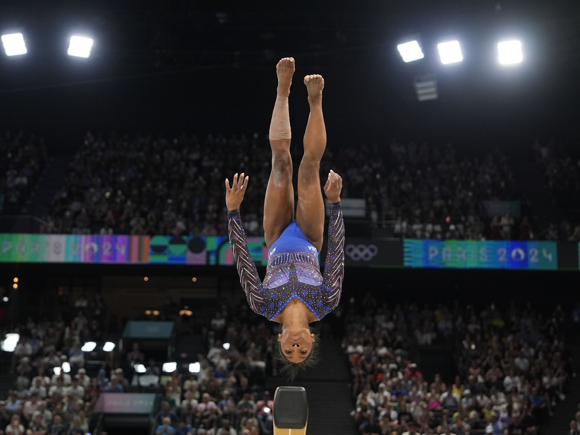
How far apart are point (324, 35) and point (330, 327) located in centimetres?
815

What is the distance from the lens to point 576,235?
17.2 m

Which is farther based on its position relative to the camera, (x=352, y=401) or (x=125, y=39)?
(x=125, y=39)

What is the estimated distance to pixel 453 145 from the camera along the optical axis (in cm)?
2298

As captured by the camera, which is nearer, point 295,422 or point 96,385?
point 295,422

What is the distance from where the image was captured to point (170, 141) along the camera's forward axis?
2316 cm

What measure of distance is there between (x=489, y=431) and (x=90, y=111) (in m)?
16.6

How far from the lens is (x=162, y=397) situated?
13.2 metres

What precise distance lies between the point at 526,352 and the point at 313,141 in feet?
37.6

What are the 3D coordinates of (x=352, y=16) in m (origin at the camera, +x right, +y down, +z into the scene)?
(1.51, -4.85, 16.33)

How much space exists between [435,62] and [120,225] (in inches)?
373

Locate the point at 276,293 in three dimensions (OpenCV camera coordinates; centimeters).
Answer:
(-11, 62, 553)

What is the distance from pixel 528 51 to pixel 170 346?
33.1 feet

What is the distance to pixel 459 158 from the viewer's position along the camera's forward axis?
73.8ft

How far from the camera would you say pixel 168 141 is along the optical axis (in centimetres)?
2313

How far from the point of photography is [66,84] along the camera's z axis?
20.9 meters

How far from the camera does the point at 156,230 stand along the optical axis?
17.5 metres

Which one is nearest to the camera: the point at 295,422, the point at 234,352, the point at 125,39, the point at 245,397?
the point at 295,422

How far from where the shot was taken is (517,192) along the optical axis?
19.4m

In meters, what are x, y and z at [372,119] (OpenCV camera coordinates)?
(2.86, -3.41, 23.54)

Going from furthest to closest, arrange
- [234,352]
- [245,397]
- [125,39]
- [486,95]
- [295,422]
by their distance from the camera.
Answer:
1. [486,95]
2. [125,39]
3. [234,352]
4. [245,397]
5. [295,422]

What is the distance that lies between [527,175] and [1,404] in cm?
1629

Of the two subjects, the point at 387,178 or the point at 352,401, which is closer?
the point at 352,401
